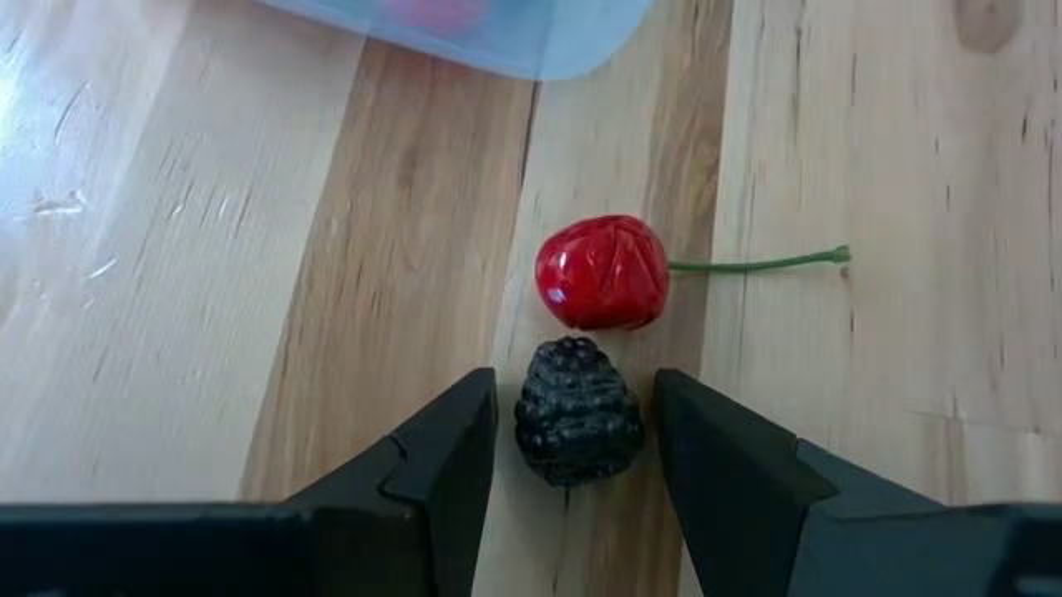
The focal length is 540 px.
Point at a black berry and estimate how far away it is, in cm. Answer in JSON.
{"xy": [578, 413], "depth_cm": 9.5}
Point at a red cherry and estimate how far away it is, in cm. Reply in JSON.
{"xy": [603, 272], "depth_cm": 9.8}
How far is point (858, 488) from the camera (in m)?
0.061
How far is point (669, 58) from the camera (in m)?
0.132
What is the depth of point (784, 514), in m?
0.062
